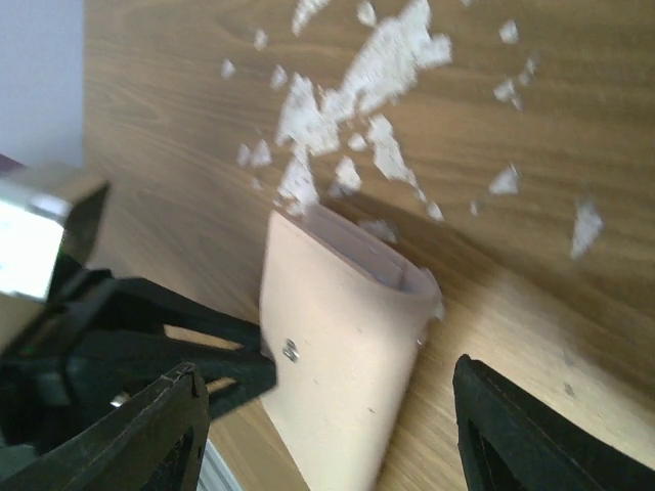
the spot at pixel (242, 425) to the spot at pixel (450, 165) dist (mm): 198
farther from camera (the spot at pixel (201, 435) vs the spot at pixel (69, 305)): spot at pixel (69, 305)
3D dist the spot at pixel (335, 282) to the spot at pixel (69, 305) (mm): 126
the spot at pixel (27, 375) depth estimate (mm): 142
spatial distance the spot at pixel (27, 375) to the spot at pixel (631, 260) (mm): 192
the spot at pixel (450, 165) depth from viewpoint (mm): 129
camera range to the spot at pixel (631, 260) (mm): 95
